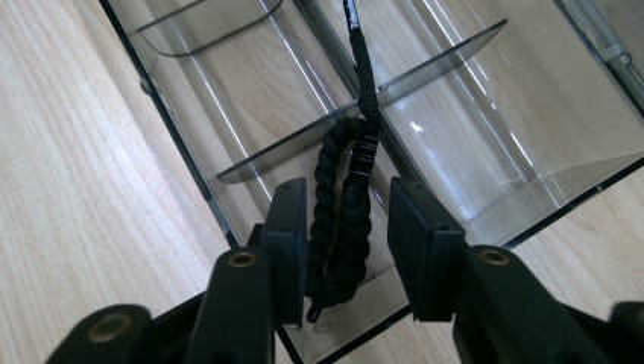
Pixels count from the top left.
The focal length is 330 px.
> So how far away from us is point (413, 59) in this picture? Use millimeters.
Point (413, 59) has a depth from the camera of 146 millimeters.
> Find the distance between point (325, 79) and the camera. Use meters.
Point (325, 79) has a depth from the camera of 0.143 meters.
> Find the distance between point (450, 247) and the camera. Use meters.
The range from the camera to point (450, 247) is 0.070 meters.
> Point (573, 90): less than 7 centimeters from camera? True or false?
false
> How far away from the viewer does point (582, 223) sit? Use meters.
Point (582, 223) is at a depth of 0.141 meters.
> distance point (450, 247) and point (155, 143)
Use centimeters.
Between point (450, 247) and point (155, 143), the distance is 12.0 centimeters.
